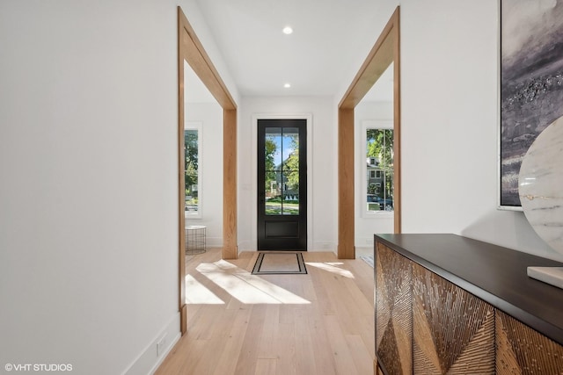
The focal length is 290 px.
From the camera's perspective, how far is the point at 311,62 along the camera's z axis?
3.54 metres

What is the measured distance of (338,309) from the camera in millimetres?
2516

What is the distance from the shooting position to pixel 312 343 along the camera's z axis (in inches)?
76.8

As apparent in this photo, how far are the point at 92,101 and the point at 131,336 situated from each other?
1.12 meters

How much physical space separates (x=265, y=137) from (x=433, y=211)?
366cm

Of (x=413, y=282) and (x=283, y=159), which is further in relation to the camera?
(x=283, y=159)

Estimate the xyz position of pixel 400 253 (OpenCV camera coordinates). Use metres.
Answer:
(0.47, 0.26, 1.13)

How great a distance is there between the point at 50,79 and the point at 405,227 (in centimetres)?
199

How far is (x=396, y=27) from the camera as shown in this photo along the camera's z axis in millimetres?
2055

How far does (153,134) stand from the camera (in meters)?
1.68

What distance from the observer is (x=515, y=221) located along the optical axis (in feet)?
3.45

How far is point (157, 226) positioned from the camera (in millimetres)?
1743

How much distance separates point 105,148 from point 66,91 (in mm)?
273

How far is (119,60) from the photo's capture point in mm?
1320

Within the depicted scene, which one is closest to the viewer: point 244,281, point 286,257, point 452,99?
point 452,99

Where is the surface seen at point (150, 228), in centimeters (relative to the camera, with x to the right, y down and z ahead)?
(-75, 24, 165)

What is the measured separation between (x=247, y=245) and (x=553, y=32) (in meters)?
4.54

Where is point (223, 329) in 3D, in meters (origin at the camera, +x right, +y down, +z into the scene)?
(-0.43, 1.07, 2.15)

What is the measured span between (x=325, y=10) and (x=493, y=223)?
2.20 m

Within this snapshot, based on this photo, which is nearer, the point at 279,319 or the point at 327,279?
the point at 279,319

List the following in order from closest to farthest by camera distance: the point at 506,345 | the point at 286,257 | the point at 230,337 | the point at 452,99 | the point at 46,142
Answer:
the point at 506,345 < the point at 46,142 < the point at 452,99 < the point at 230,337 < the point at 286,257

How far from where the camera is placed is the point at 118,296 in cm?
131

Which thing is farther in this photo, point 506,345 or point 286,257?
point 286,257
